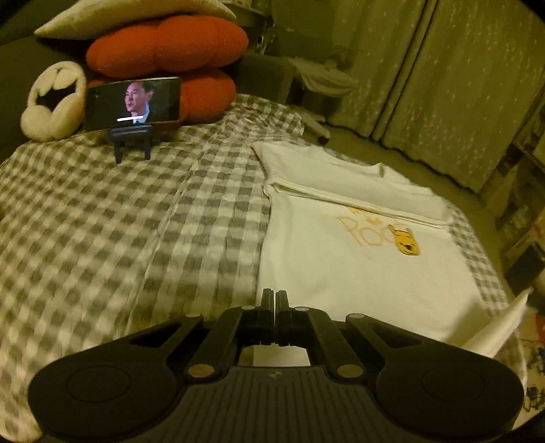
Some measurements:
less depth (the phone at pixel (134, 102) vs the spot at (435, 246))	the phone at pixel (134, 102)
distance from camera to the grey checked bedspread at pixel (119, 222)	0.277 meters
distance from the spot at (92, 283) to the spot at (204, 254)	0.131 meters
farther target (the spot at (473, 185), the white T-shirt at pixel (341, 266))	the spot at (473, 185)
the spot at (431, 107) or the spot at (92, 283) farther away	the spot at (431, 107)
